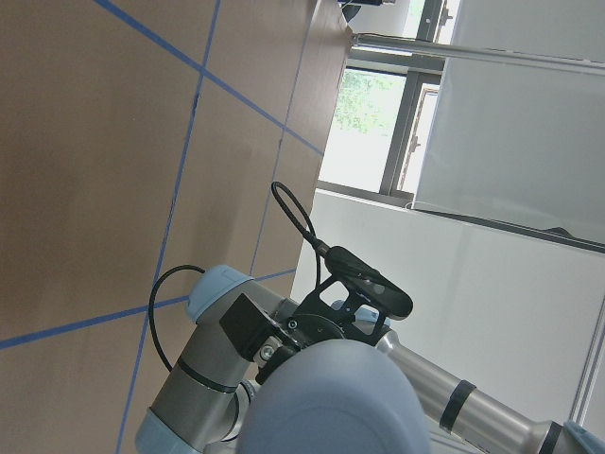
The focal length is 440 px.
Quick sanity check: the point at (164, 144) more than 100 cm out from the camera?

No

